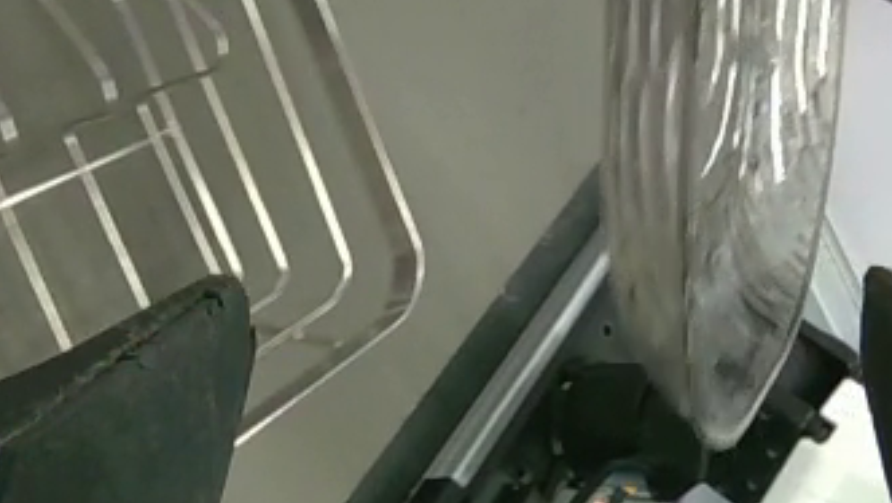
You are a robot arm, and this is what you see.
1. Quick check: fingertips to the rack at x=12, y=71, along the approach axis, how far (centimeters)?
17.9
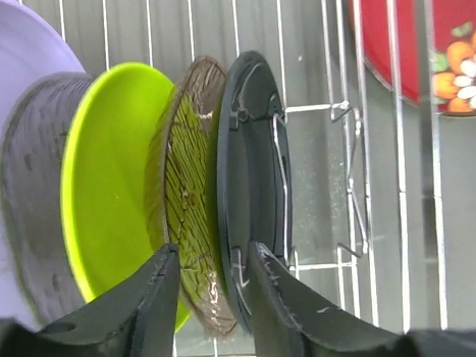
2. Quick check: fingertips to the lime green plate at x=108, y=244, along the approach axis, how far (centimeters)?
1.6
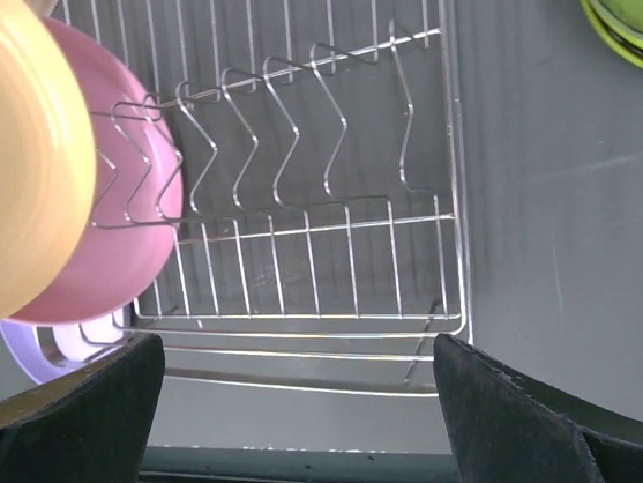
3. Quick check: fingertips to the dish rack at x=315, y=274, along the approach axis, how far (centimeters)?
14.8
